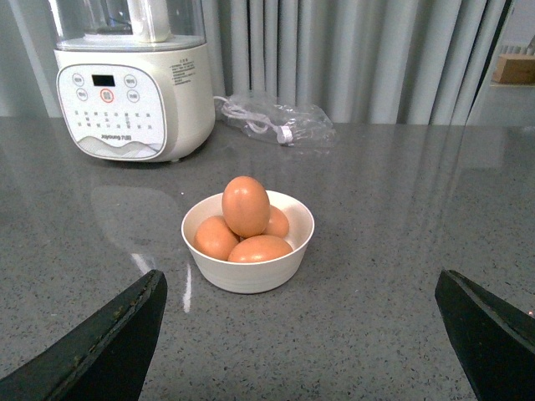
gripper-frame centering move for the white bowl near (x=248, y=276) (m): left by 0.024, down by 0.115
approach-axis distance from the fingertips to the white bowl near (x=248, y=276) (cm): 12.7
